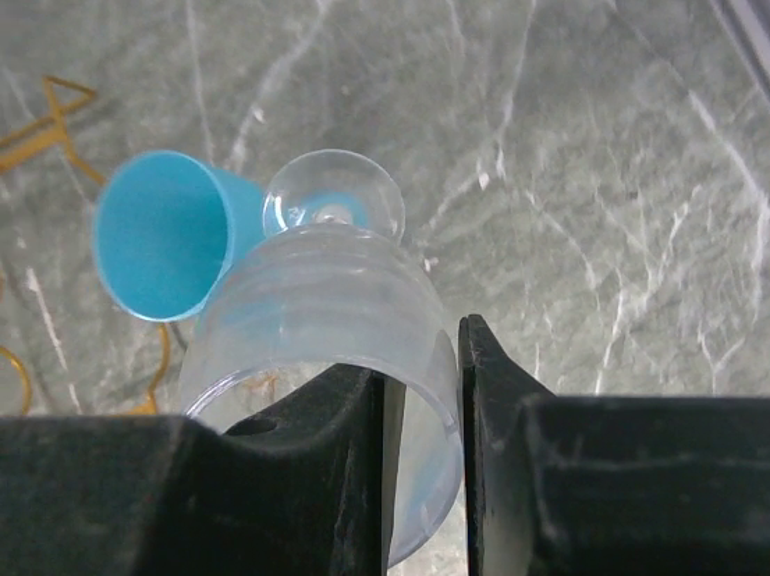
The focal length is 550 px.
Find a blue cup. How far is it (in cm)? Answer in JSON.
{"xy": [177, 220], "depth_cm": 31.6}
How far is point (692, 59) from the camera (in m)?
0.378
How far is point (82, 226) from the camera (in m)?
0.478
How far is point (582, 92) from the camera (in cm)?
39.2
